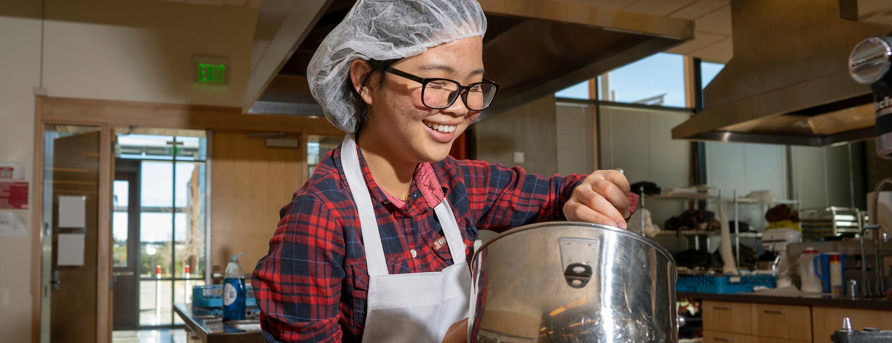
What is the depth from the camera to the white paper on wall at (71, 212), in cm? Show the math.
Edges: (71, 195), (71, 228)
Actual span parallel to the image plane ≈ 22.2 cm
Span in the image = 228 - 195 = 33 px
Focal length ≈ 720 px
Depth = focal length * actual span / span in the image = 720 * 22.2 / 33 = 484.4 cm
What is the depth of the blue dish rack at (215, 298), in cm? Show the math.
Edges: (192, 297), (253, 295)
Actual span parallel to the image plane ≈ 25.0 cm
Span in the image = sqrt((253 - 192)^2 + (297 - 295)^2) = 61 px
Depth = focal length * actual span / span in the image = 720 * 25.0 / 61 = 295.1 cm
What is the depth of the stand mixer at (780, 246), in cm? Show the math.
Edges: (781, 227), (781, 287)
Actual span parallel to the image plane ≈ 33.9 cm
Span in the image = 287 - 227 = 60 px
Depth = focal length * actual span / span in the image = 720 * 33.9 / 60 = 406.8 cm
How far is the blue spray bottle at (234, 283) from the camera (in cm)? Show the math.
Edges: (233, 254), (233, 320)
Actual span parallel to the image plane ≈ 23.5 cm
Span in the image = 320 - 254 = 66 px
Depth = focal length * actual span / span in the image = 720 * 23.5 / 66 = 256.4 cm
